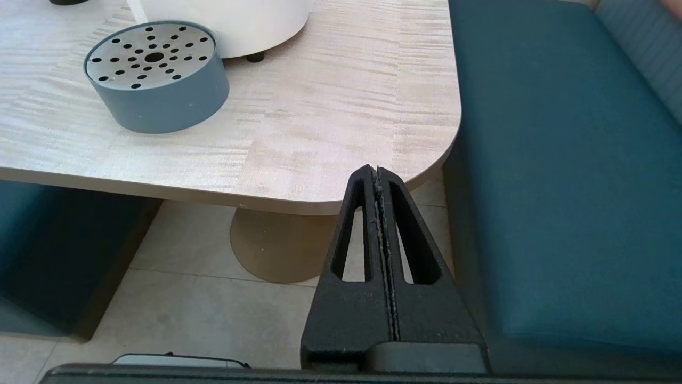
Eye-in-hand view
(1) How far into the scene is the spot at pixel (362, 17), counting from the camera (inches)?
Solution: approx. 18.5 inches
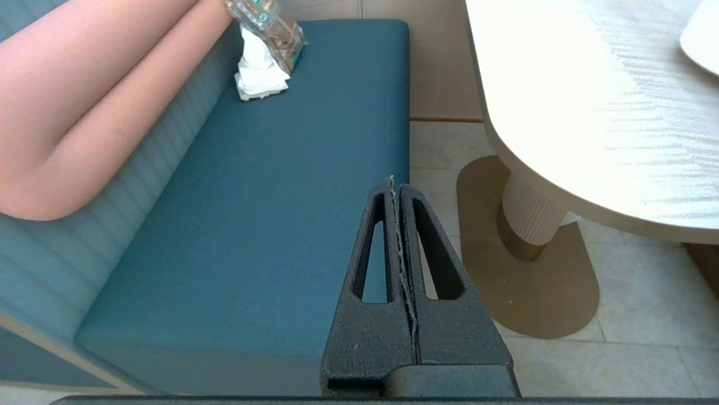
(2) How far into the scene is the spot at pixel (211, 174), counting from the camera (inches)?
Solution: approx. 30.1 inches
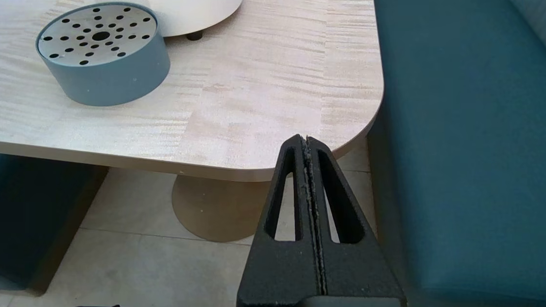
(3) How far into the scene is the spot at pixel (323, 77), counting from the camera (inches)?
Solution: approx. 14.2 inches
